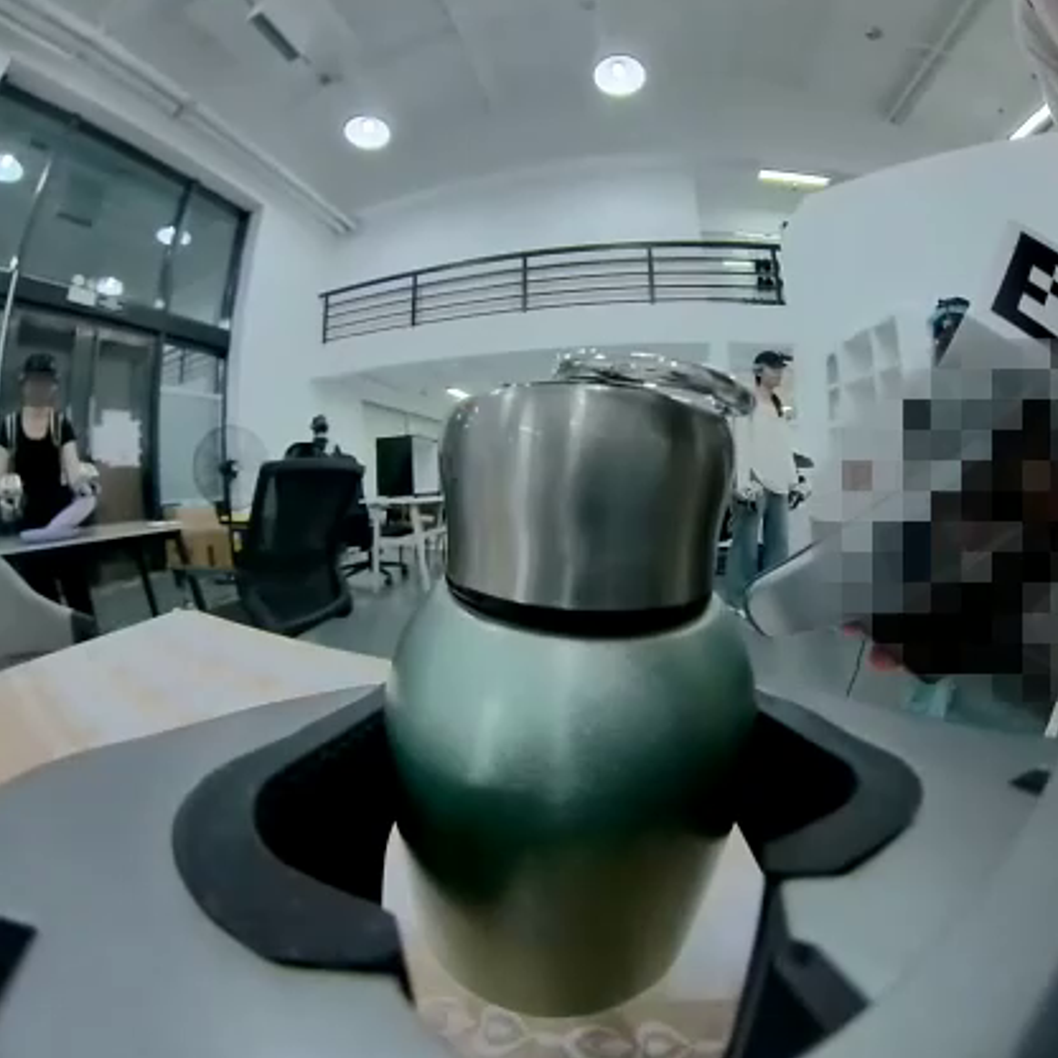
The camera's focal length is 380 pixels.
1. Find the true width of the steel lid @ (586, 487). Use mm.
About 67 mm
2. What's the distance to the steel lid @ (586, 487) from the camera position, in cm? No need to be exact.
About 8 cm
